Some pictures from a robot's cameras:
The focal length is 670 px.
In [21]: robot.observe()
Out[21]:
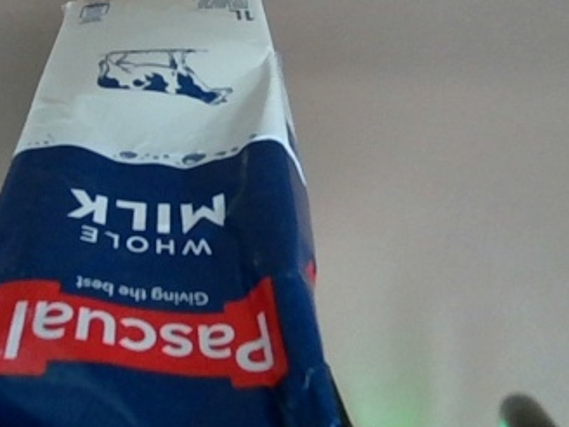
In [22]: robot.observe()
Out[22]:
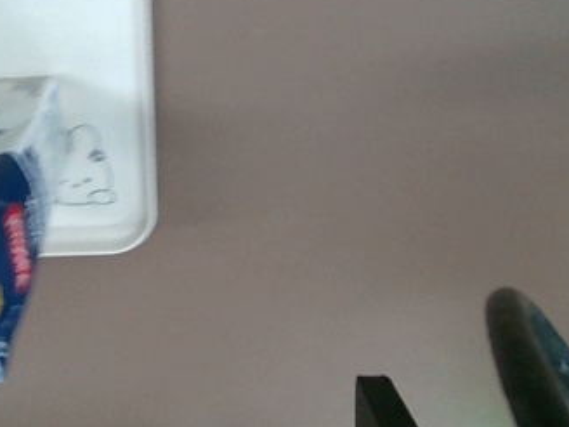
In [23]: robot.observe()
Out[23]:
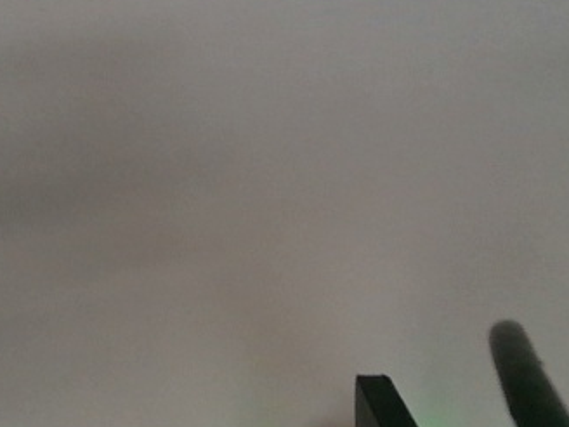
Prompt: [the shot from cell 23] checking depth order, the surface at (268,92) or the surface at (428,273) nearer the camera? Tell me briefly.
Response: Closer: the surface at (268,92)

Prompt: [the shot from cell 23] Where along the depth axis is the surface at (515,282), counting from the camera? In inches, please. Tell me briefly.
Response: Somewhere near 28.5 in.

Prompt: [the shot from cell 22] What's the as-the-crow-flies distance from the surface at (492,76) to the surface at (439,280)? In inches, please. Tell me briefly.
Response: About 6.7 in.

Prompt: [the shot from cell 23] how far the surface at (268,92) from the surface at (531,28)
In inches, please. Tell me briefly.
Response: Close to 9.6 in.

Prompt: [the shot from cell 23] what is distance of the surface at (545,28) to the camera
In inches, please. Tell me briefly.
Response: Approximately 24.4 in.

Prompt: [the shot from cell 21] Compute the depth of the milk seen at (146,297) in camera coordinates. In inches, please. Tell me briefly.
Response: Its depth is about 4.8 in.

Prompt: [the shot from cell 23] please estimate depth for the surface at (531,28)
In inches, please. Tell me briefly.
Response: 24.3 in or so.

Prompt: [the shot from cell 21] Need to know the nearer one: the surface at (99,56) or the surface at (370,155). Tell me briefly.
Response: Looks like the surface at (99,56).

